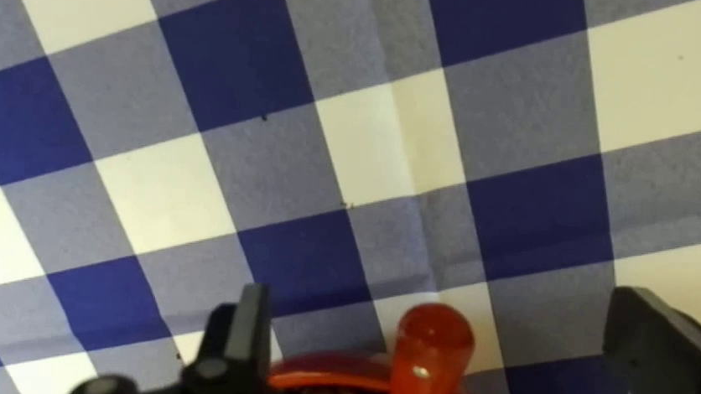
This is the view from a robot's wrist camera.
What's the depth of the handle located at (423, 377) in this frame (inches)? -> around 7.8in
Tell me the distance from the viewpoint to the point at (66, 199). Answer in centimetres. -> around 24.0cm
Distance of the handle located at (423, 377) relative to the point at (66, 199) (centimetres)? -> around 15.5cm
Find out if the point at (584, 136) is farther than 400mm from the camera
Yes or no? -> no
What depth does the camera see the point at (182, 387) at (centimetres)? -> around 11.3cm
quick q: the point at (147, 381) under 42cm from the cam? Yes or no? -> yes
